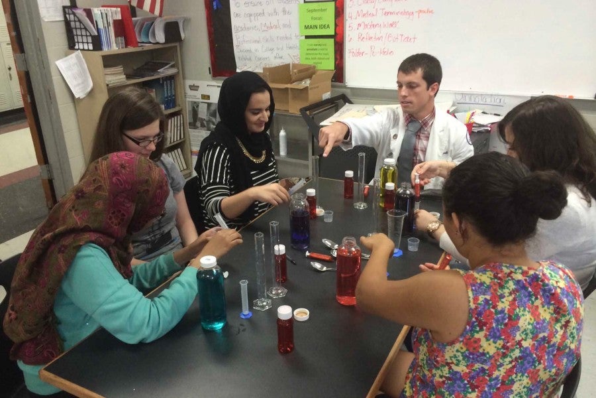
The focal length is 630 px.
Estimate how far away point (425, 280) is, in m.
1.34
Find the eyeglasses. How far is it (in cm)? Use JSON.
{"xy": [146, 141], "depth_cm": 202.4}
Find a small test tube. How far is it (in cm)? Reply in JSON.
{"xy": [245, 300], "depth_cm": 155.9}
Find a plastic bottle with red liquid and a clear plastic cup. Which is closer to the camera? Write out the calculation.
Plastic bottle with red liquid: pixel (347, 271), depth ~ 159.7 cm
Clear plastic cup: pixel (395, 225), depth ~ 183.6 cm
Compare the depths: 159.7 < 183.6
Closer to the camera: plastic bottle with red liquid
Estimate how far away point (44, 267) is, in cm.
145.3
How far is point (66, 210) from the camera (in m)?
1.46
